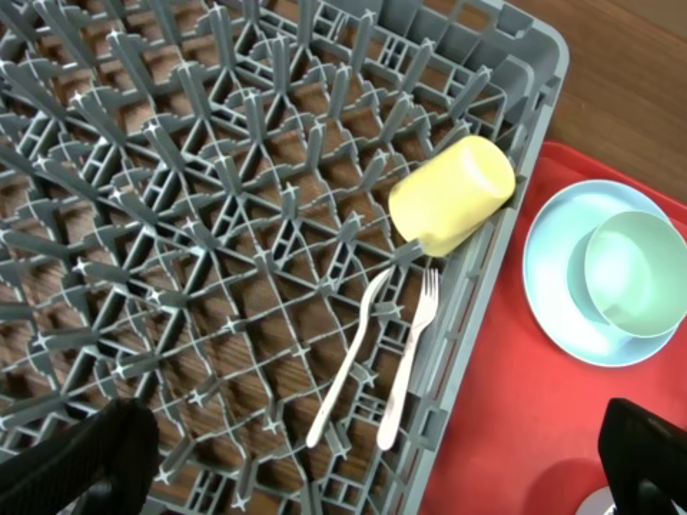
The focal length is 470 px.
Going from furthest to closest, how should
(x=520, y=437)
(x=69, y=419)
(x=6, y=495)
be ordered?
1. (x=520, y=437)
2. (x=69, y=419)
3. (x=6, y=495)

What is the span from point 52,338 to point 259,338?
15.1cm

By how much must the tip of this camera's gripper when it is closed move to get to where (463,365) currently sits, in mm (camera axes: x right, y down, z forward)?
(80, 44, 233)

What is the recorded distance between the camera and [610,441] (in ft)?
0.287

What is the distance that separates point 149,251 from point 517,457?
37.8 cm

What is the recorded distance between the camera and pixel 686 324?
45.7 centimetres

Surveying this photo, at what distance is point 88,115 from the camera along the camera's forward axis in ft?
1.151

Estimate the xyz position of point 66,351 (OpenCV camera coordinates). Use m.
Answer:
(-0.219, 0.075, 0.384)

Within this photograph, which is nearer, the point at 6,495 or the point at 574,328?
the point at 6,495

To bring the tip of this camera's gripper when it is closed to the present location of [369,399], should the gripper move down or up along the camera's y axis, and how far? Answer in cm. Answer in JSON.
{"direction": "down", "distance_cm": 8.8}

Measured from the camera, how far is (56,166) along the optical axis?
37.0 cm

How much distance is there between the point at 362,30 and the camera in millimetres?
389

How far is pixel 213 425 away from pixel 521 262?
1.030ft

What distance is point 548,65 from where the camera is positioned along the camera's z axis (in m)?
0.391

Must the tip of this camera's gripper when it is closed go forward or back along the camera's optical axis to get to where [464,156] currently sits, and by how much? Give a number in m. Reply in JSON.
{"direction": "forward", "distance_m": 0.247}

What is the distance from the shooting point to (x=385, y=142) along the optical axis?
0.436m

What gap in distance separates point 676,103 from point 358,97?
0.368 meters

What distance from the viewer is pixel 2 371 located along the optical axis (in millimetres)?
377

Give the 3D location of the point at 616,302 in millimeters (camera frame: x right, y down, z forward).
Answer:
(275, 46, 447)

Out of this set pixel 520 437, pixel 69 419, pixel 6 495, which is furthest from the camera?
pixel 520 437

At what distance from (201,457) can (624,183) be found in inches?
18.94

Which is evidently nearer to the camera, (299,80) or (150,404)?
(150,404)

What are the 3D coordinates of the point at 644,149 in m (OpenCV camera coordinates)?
(0.331, -0.119, 0.483)

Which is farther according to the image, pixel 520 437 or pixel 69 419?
pixel 520 437

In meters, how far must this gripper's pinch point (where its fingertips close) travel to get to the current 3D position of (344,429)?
0.313

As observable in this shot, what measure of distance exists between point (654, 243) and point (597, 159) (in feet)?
0.349

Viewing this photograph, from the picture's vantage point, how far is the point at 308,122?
1.401 feet
